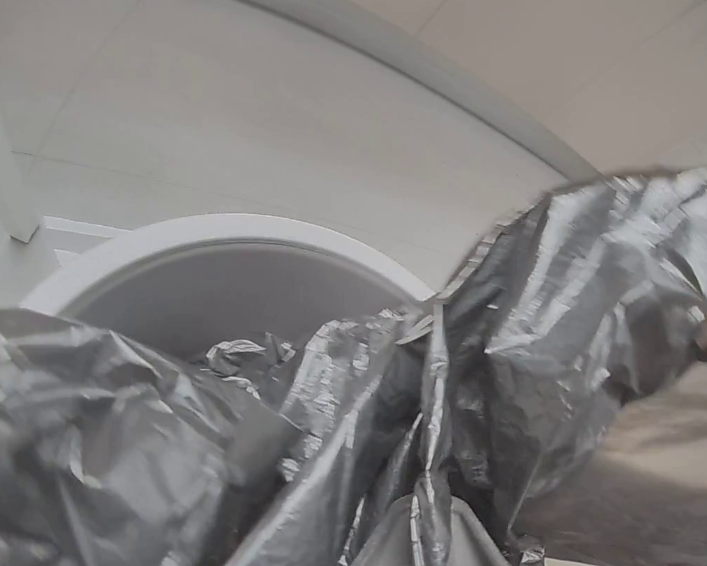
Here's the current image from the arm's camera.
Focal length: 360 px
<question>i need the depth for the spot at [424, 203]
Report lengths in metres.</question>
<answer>0.602 m</answer>
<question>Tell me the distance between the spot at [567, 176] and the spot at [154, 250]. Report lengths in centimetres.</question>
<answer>121.4 cm</answer>
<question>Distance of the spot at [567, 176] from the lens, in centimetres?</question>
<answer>101.5 cm</answer>
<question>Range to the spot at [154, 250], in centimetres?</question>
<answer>12.0 cm</answer>
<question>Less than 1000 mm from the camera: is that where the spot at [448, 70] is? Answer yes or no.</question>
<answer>yes</answer>
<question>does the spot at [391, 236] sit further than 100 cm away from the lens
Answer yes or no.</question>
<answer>no</answer>
